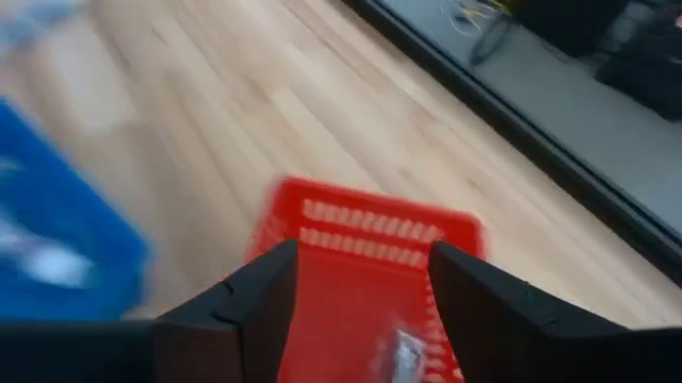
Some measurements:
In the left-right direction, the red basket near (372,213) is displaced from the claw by 0.8 cm to the right.
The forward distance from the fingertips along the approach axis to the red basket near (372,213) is 7.6 cm.
